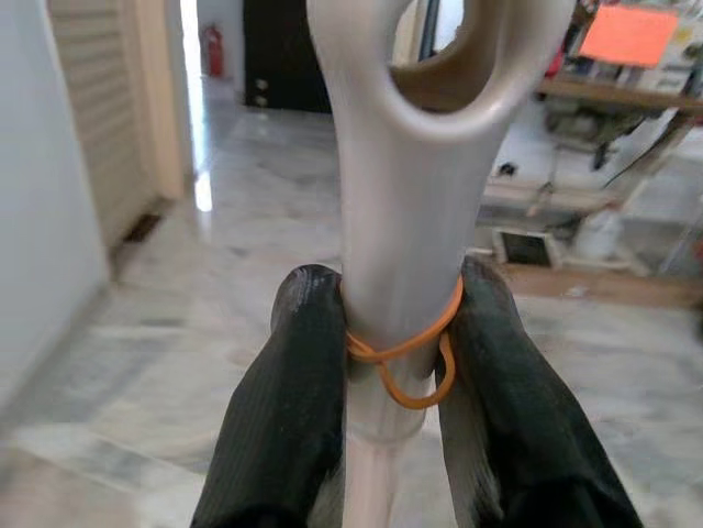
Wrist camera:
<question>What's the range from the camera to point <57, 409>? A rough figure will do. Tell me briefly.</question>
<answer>I'd say 100 cm.</answer>
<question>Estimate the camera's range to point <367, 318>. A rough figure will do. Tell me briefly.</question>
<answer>Depth: 8 cm.</answer>
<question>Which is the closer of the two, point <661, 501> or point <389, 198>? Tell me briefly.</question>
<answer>Closer: point <389, 198></answer>
